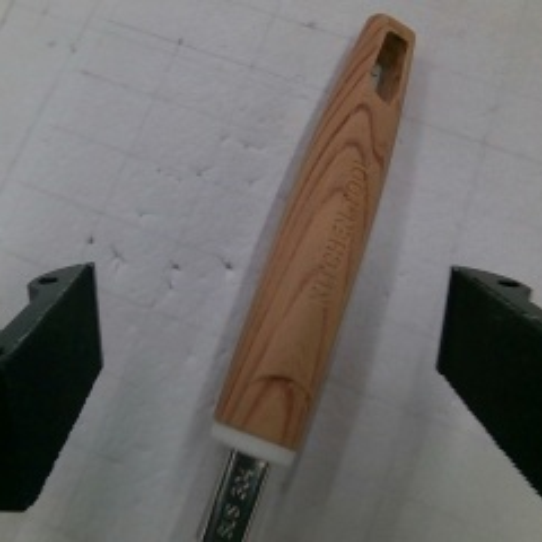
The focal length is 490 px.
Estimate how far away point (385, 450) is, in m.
0.122
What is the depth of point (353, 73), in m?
0.129
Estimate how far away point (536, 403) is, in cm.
7.3
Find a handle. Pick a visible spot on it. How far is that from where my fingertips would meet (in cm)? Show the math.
Where the fingertips would meet: pixel (265, 303), depth ≈ 11.4 cm
Handle: pixel (321, 247), depth ≈ 11.3 cm
Forward = object depth − fingertip depth = 11.3 − 11.4 = -0.1 cm
Right of the fingertips ≈ 1.3 cm
Down from the fingertips ≈ -1.3 cm
Straight-line distance = √(forward² + right² + down²) = √((-0.1)² + 1.3² + (-1.3)²) = 1.8 cm
